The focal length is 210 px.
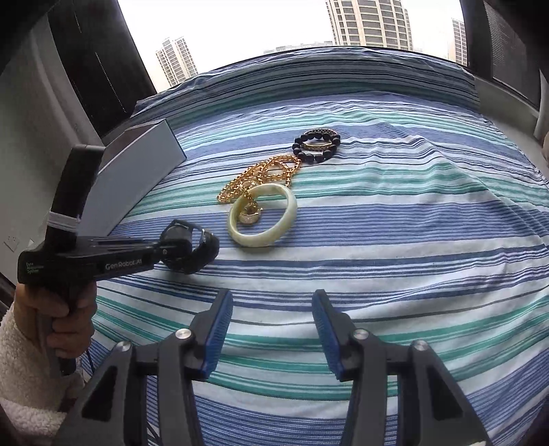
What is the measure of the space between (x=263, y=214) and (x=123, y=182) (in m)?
0.274

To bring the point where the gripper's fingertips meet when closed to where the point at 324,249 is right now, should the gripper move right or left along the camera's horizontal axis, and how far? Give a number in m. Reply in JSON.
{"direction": "right", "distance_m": 0.047}

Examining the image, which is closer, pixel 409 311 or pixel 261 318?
pixel 409 311

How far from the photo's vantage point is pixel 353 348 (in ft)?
0.232

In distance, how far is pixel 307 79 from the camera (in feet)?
1.448

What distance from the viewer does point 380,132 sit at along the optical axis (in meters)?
0.289

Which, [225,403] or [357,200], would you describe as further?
[357,200]

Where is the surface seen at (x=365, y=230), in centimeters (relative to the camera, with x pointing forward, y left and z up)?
(18.8, -9.0, 0.6)

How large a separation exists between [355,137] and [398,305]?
0.866 ft

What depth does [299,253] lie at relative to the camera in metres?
0.191

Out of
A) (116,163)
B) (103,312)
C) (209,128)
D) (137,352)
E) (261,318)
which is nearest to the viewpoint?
(137,352)

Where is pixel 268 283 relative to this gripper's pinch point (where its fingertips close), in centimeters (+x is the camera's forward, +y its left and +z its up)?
(5.1, 0.4, -0.4)

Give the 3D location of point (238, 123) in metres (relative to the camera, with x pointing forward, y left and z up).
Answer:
(0.438, 0.078, 0.264)

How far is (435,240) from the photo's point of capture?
15.8 cm

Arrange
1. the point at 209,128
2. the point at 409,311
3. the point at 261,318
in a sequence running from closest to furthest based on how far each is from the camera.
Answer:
the point at 409,311
the point at 261,318
the point at 209,128

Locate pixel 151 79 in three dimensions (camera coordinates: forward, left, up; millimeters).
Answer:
(584, 499, 655)

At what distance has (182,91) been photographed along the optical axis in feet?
1.685

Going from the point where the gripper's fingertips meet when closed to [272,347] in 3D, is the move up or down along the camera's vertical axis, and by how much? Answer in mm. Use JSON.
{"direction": "down", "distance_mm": 47}

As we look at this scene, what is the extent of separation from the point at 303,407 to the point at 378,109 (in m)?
0.496

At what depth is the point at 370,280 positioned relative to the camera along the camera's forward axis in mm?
157

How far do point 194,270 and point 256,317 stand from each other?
0.071m

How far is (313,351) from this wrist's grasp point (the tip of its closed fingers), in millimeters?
57

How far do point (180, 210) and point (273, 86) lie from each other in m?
0.440

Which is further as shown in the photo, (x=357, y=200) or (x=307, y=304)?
(x=357, y=200)

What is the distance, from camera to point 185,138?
1.577 ft

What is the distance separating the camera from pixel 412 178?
0.212 m

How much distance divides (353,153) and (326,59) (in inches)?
14.45
